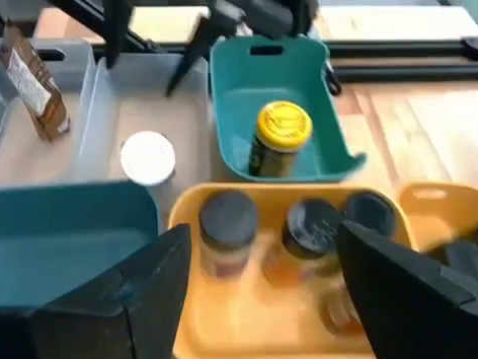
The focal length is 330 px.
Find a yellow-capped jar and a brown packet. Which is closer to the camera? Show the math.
Yellow-capped jar: at (279, 132), depth ≈ 29.2 cm
Brown packet: at (28, 86), depth ≈ 33.7 cm
Depths: 29.2 < 33.7
Answer: yellow-capped jar
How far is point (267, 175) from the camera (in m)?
0.337
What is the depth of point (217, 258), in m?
0.258
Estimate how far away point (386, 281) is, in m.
0.080
